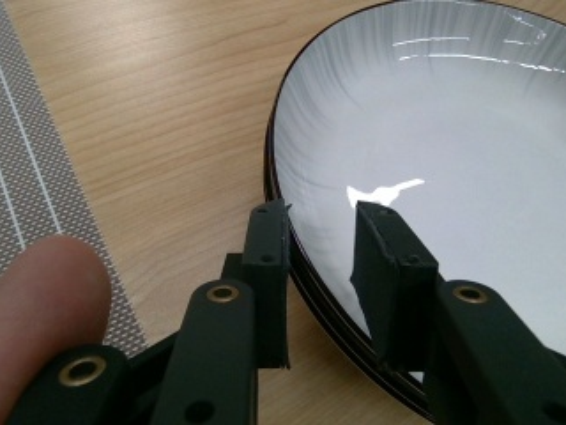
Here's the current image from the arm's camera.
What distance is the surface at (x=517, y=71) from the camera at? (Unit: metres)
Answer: Approximately 0.180 metres.
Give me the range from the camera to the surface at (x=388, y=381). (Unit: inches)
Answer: Approximately 3.4 inches.
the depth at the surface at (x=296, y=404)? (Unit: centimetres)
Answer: Approximately 12.7 centimetres.
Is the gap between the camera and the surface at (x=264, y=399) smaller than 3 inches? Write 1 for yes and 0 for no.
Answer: 0
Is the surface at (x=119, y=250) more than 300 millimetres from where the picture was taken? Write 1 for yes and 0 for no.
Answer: 0
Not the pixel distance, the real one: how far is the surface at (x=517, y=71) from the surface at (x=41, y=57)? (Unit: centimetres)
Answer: Approximately 23.0 centimetres.
